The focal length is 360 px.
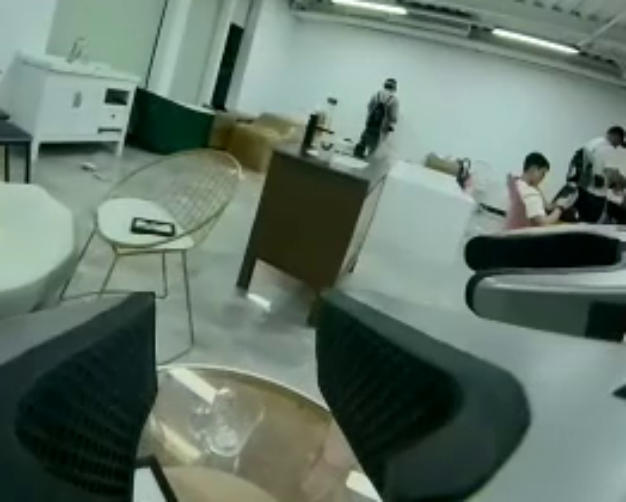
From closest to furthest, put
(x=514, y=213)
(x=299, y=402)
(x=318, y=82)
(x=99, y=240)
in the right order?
(x=299, y=402) → (x=99, y=240) → (x=514, y=213) → (x=318, y=82)

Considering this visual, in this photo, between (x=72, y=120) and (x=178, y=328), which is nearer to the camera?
(x=178, y=328)

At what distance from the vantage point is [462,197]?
9.565 ft

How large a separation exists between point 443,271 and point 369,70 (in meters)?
3.088

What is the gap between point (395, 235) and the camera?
3135mm

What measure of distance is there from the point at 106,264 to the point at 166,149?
2.136m

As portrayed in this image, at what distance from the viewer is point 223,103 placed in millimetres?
4432

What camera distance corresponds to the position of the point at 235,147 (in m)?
4.170

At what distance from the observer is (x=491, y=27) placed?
4080 millimetres

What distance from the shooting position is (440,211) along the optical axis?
2971 millimetres

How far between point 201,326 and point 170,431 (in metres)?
0.935

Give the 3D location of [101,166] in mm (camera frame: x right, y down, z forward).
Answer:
(-1723, -615, 2583)

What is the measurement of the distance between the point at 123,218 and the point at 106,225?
8.0cm

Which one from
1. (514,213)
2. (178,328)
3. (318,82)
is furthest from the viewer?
(318,82)

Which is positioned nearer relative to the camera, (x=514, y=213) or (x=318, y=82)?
(x=514, y=213)

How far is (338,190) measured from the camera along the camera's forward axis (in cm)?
153.9

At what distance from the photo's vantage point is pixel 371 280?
2.453 meters

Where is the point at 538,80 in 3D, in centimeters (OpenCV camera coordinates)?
(324.4, -208.6, 441.6)

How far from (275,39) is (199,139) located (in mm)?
1878

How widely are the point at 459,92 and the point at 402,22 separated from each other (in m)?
1.268

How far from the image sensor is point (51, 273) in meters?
0.962

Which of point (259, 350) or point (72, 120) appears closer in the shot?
point (259, 350)

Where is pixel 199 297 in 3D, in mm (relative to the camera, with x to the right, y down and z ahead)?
(-513, 232, 1676)
